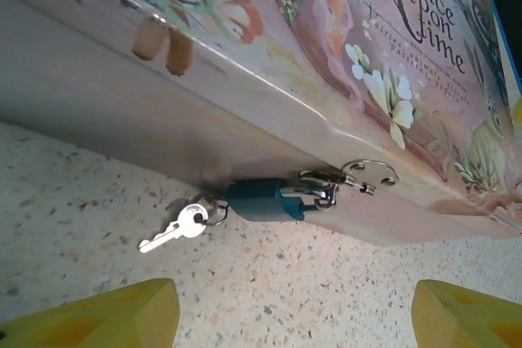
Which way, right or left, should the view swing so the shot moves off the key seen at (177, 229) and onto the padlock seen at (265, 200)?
right
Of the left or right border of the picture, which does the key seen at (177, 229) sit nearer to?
left
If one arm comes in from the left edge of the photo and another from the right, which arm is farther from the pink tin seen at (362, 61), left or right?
left
